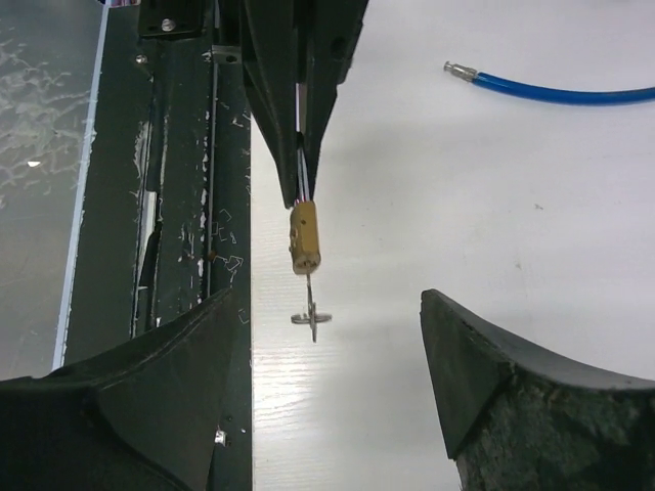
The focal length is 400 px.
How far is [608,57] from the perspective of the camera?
40.9 cm

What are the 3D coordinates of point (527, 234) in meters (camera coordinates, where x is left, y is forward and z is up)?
(-0.176, 0.358, 0.014)

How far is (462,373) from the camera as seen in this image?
103mm

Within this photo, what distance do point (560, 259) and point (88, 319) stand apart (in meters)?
0.42

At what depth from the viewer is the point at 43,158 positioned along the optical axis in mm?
402

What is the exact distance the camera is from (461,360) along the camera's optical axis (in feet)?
0.34

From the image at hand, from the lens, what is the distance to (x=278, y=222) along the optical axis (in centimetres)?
37.4

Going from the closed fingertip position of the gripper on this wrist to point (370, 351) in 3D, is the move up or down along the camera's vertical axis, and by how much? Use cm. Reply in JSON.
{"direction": "down", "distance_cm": 6.6}

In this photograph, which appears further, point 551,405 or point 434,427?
point 434,427

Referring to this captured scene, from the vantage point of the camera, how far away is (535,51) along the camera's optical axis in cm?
41.6

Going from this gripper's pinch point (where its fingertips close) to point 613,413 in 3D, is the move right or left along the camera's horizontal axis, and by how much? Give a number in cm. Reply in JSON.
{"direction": "right", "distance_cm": 3.5}

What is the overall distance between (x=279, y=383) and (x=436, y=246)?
0.592ft

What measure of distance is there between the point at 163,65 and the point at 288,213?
0.22 metres

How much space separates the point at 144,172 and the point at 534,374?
0.40 m

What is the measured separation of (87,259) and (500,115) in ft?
1.38

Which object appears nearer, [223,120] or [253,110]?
[253,110]

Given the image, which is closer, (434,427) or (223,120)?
(434,427)

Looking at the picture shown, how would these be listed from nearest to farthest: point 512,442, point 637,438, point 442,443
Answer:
1. point 637,438
2. point 512,442
3. point 442,443

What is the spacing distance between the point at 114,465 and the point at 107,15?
0.54 m

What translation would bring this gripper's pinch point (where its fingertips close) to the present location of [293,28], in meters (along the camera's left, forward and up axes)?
(0.015, 0.019, 0.113)

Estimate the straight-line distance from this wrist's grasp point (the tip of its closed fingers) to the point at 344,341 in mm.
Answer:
199

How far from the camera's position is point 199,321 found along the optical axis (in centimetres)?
10.8

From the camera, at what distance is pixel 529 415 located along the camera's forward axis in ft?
0.22

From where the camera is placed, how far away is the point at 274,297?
353mm

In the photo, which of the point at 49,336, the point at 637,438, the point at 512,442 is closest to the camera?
the point at 637,438

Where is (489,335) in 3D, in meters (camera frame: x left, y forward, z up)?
(-0.039, 0.098, -0.021)

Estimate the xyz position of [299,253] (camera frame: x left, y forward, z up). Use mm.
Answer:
(14, 176, -1)
